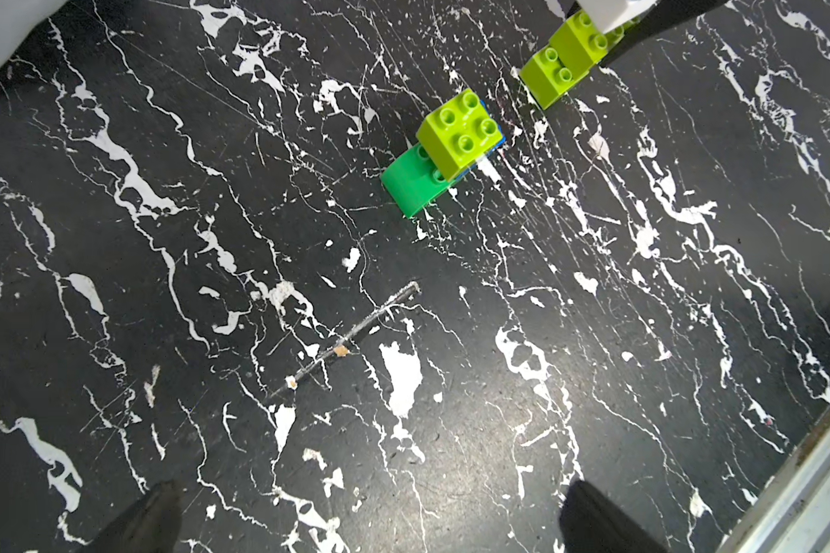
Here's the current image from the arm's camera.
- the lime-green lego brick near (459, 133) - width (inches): 1.4
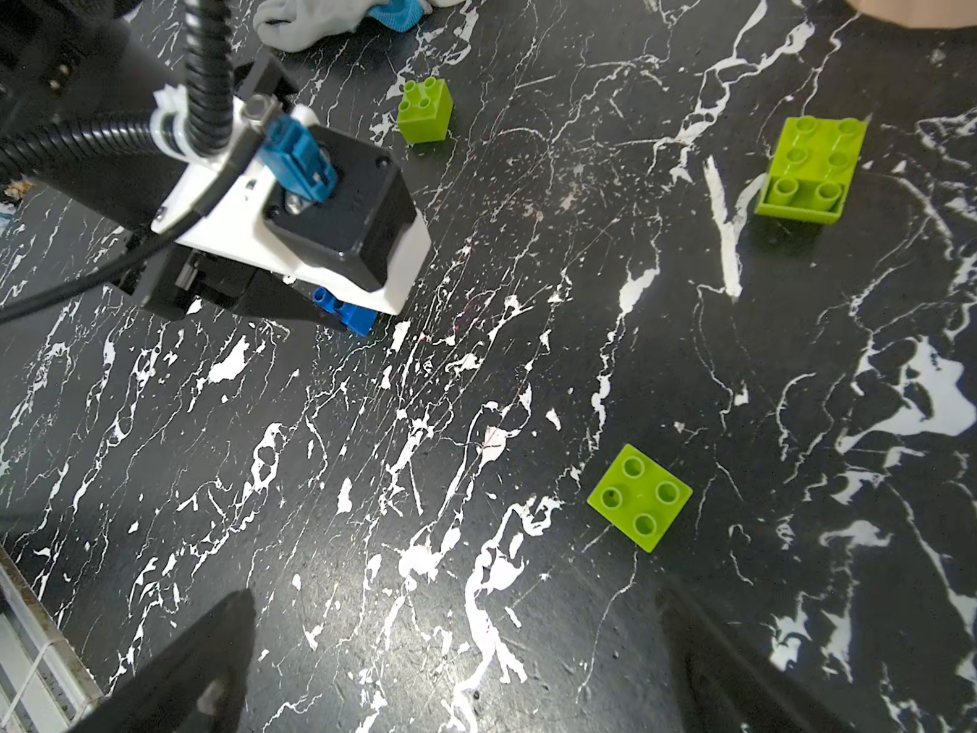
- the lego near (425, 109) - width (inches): 1.5
